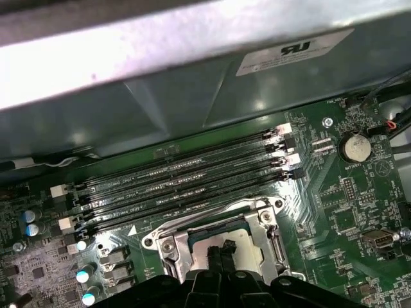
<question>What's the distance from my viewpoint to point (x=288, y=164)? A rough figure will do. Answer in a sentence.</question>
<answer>In camera coordinates, point (x=288, y=164) has a depth of 17 centimetres.</answer>
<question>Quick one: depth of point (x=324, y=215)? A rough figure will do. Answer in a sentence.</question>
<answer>Point (x=324, y=215) appears at a camera distance of 19 centimetres.</answer>
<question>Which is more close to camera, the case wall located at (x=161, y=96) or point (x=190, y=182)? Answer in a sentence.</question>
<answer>Looking at the case wall located at (x=161, y=96) and point (x=190, y=182), the camera sits closer to the case wall located at (x=161, y=96).</answer>
